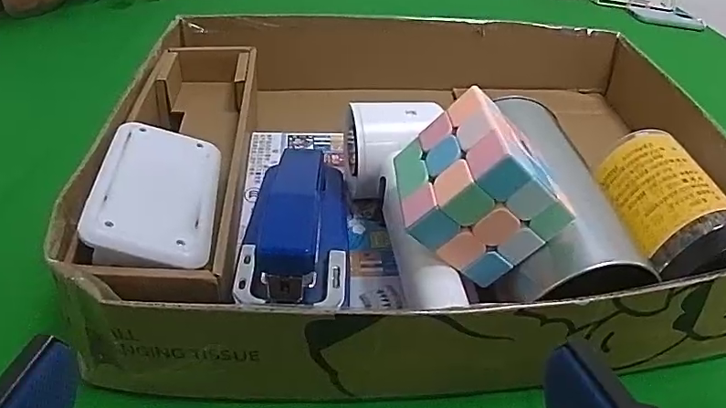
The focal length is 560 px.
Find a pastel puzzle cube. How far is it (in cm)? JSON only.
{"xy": [478, 199], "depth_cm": 22.5}
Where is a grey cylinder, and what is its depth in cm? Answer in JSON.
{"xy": [595, 257], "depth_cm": 22.8}
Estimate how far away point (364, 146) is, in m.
0.304
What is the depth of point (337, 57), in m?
0.526
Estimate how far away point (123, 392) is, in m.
0.267
